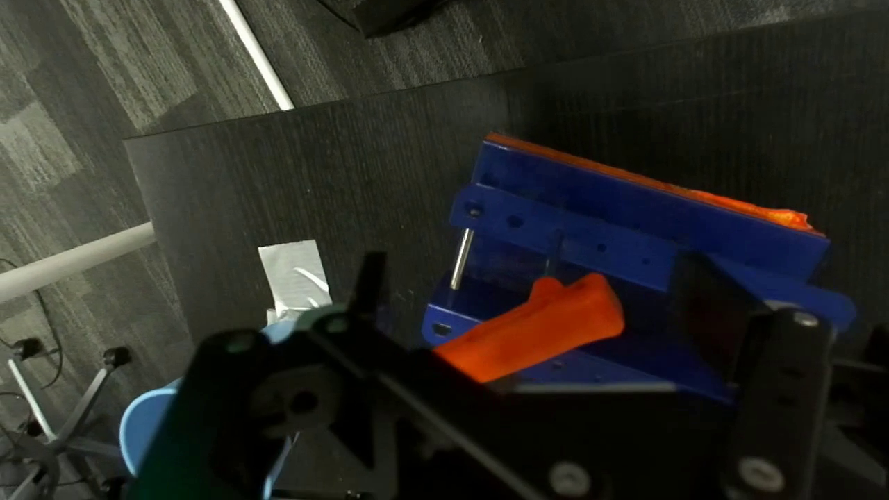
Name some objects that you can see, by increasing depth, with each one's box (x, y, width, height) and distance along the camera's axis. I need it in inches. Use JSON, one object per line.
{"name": "blue metal rack", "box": [422, 135, 433, 265], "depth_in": 10.0}
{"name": "light blue cup", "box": [119, 321, 178, 179], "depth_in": 11.2}
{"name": "office chair", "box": [7, 338, 124, 162], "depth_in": 73.4}

